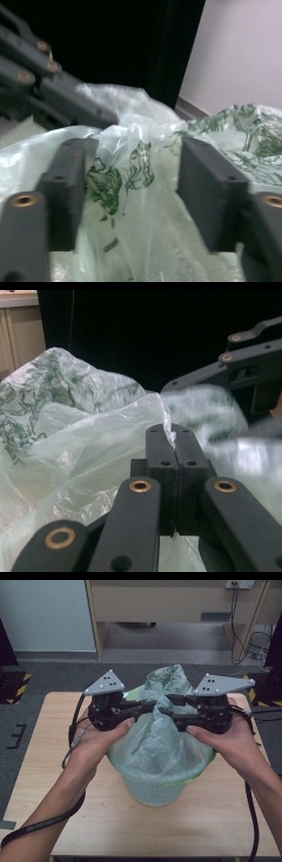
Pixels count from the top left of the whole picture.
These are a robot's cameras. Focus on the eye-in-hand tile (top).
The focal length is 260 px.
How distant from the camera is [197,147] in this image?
0.095 metres

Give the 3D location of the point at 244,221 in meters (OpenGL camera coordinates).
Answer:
(0.028, -0.022, -0.072)

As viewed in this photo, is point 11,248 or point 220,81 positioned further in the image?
point 220,81

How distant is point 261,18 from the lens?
142.1cm

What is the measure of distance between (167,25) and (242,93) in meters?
0.619

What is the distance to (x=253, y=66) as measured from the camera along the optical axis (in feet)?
5.055

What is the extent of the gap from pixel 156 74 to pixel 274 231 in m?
1.642

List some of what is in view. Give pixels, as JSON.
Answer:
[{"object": "bag", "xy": [274, 141]}]

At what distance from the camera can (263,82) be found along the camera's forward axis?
1521 millimetres

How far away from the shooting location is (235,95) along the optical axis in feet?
5.534

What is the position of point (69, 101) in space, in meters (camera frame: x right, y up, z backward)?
(-0.032, 0.018, -0.111)

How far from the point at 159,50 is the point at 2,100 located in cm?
156.0

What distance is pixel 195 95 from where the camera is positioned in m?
1.945

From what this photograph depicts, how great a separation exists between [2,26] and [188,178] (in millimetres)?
124

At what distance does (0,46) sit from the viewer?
0.397ft

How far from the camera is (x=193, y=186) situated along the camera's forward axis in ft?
0.294

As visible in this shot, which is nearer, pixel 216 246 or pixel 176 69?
pixel 216 246

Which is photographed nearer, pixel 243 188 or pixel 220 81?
pixel 243 188
